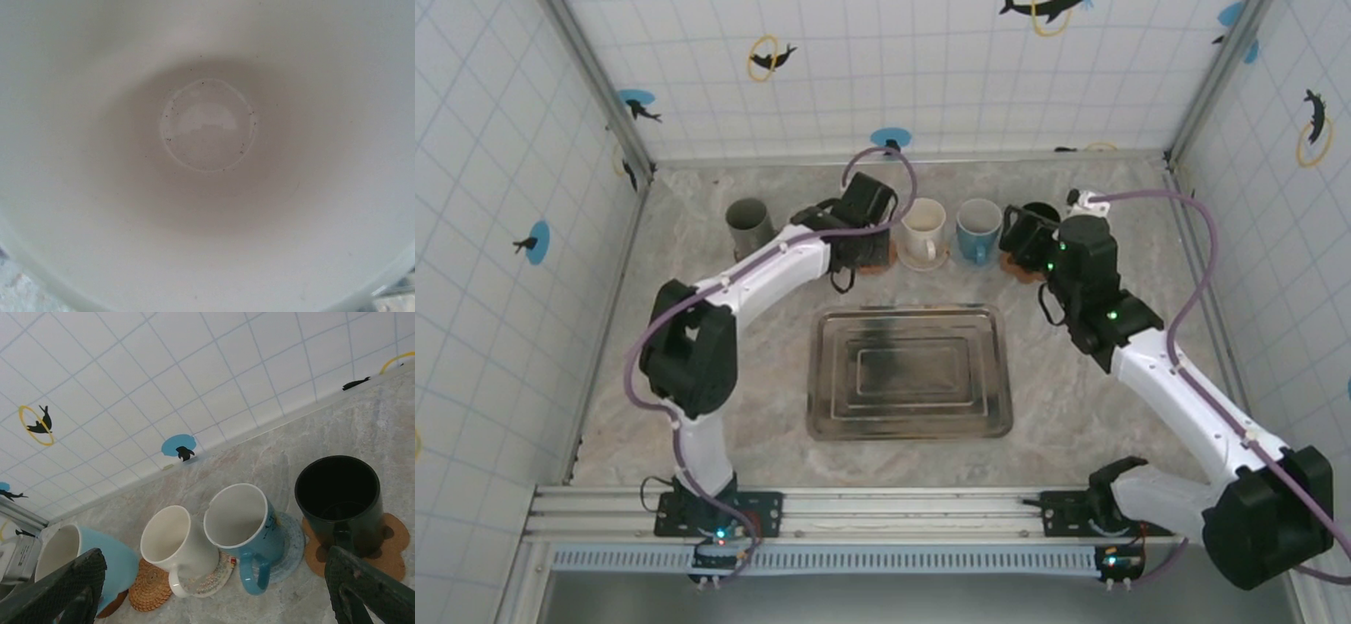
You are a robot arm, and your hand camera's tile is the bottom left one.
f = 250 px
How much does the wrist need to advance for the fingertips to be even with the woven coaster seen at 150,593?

around 21.2 centimeters

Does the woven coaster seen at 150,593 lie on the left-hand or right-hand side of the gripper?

left

